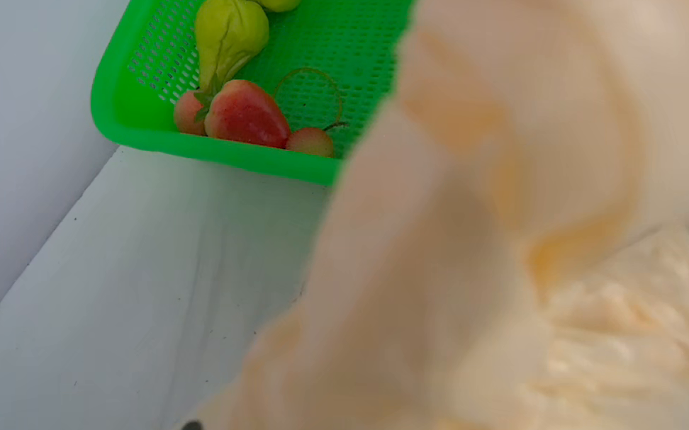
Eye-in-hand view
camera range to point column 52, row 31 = 39.7 centimetres
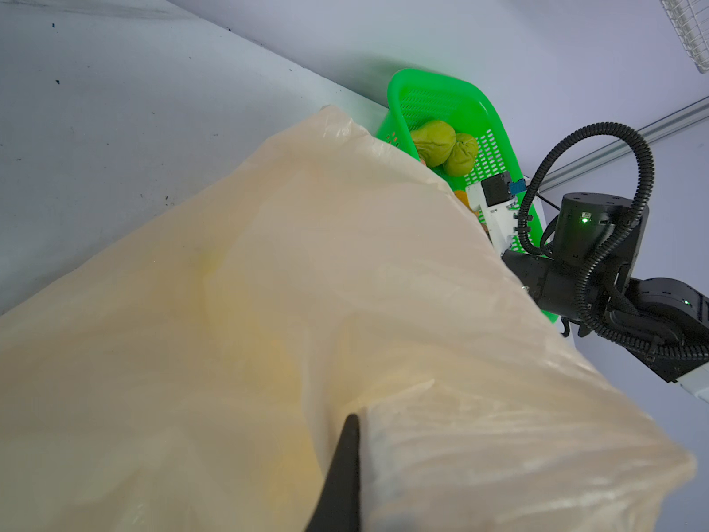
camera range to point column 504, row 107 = 54.4 centimetres
